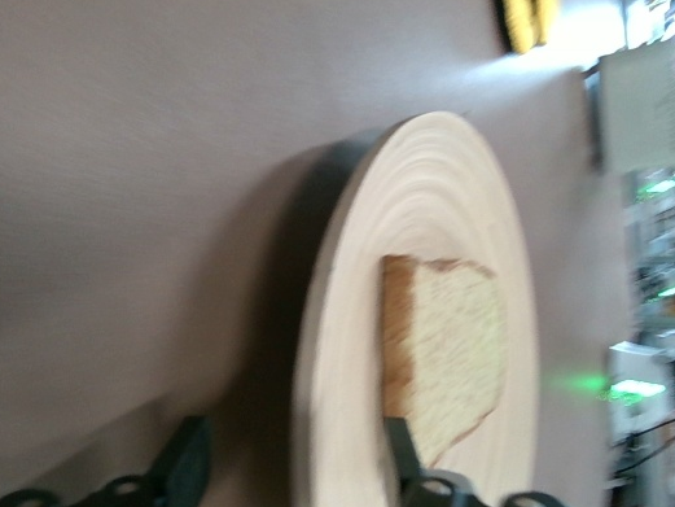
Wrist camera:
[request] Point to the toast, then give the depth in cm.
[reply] (454,344), 29.7 cm
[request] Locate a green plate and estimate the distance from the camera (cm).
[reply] not found
